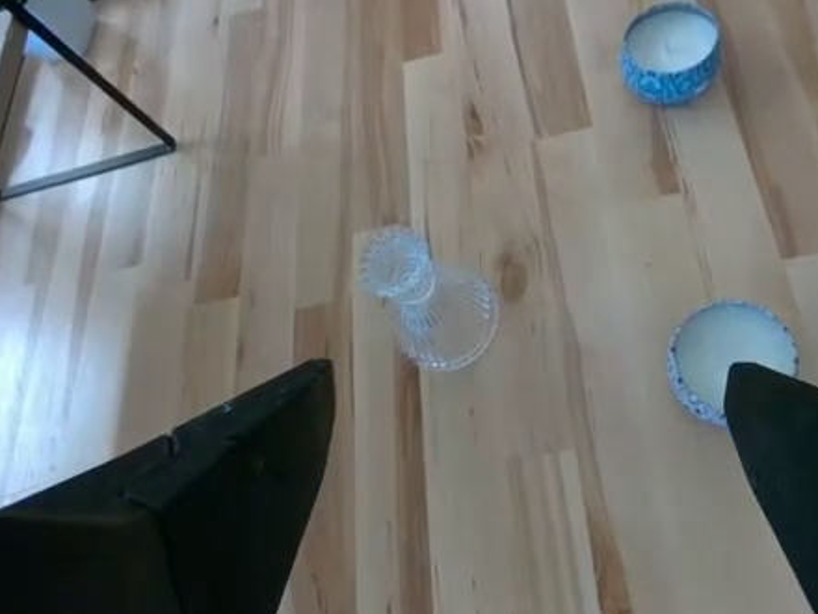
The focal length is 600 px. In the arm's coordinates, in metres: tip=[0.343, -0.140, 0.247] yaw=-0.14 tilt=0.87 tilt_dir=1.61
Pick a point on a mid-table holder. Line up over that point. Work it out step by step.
Mid-table holder: at (424, 300)
Spot straight below the gripper: (595, 548)
Offset right in the picture ~ -0.076 m
Offset up in the picture ~ 0.120 m
Picture right, in the arm's axes = (cos(yaw), sin(yaw)) = (cos(-0.14), sin(-0.14)) = (0.990, -0.140)
Picture up, in the arm's axes = (-sin(yaw), cos(yaw)) = (0.140, 0.990)
Move = offset right * picture right + offset up * picture up = -0.076 * (0.990, -0.140) + 0.120 * (0.140, 0.990) = (-0.058, 0.129) m
Goal = tip + move = (0.343, -0.140) + (-0.058, 0.129) = (0.285, -0.011) m
Length of the move = sqrt((-0.058)**2 + 0.129**2) = 0.141 m
Lined up already (within 0.02 m)? 0.141 >= 0.02, so no
